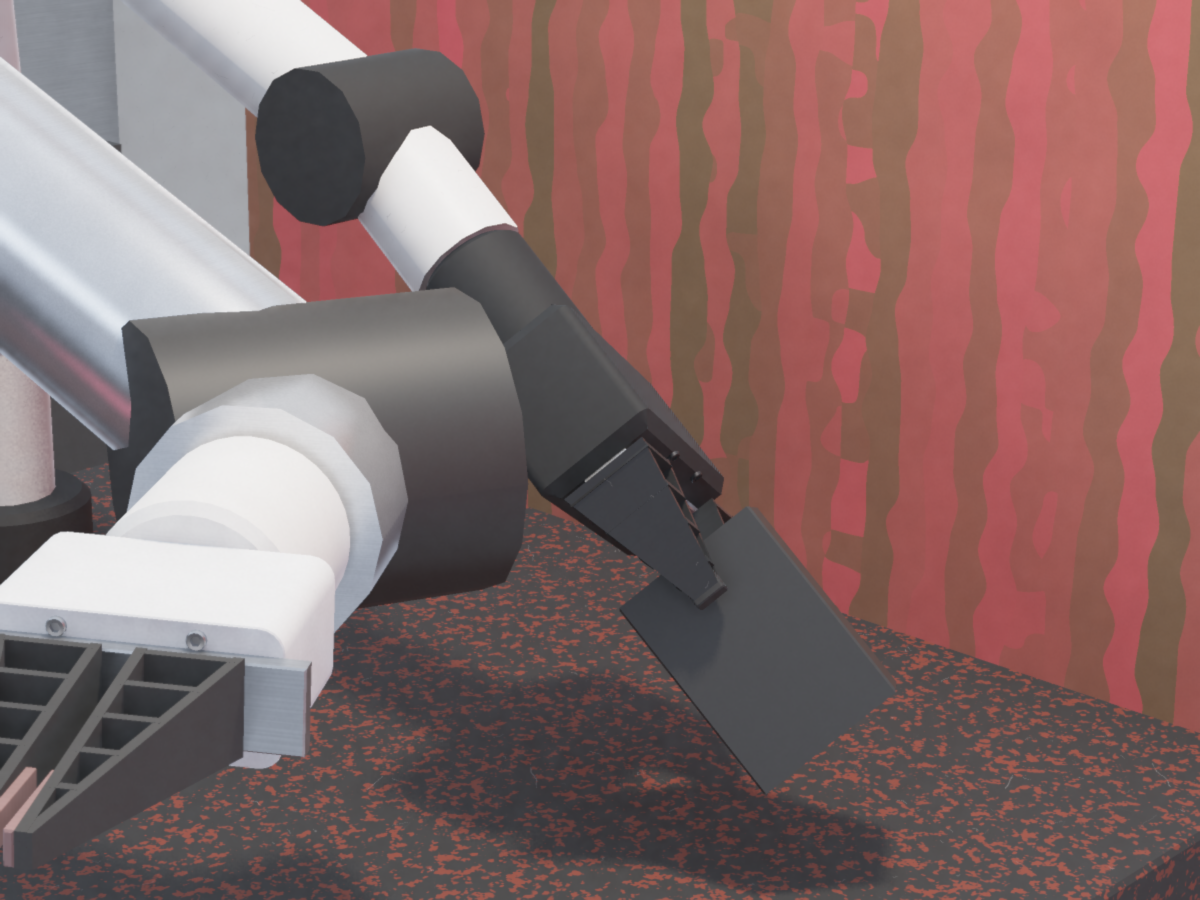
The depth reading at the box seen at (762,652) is 34 in.
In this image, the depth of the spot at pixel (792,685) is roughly 34 in.
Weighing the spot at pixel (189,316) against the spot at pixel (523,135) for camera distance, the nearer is the spot at pixel (189,316).
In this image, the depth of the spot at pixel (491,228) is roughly 37 in.
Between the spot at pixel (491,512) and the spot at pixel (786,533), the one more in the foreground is the spot at pixel (491,512).
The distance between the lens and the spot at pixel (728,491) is 46 in.
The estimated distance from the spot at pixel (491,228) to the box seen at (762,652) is 8 in.
